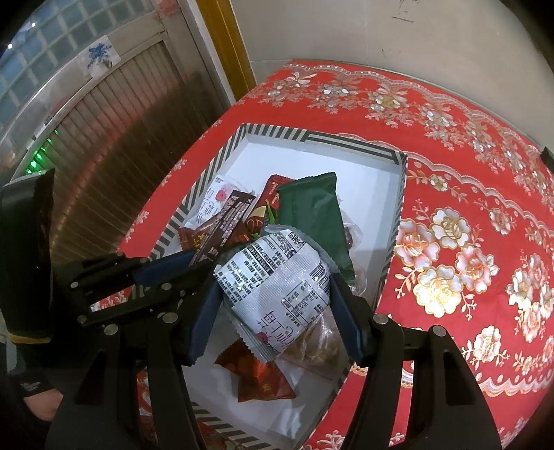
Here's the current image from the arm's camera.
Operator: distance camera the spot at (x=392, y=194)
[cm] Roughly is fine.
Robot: Somewhere near 22 cm.
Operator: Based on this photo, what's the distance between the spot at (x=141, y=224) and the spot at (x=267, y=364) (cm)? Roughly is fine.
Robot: I get 26 cm.
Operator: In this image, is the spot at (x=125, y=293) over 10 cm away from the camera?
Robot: yes
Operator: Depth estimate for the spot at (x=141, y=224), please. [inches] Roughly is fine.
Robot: I'd estimate 11 in.
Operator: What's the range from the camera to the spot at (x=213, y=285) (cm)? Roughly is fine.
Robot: It's roughly 10 cm from the lens.
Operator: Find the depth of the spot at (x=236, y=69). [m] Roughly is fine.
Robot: Its depth is about 0.52 m.
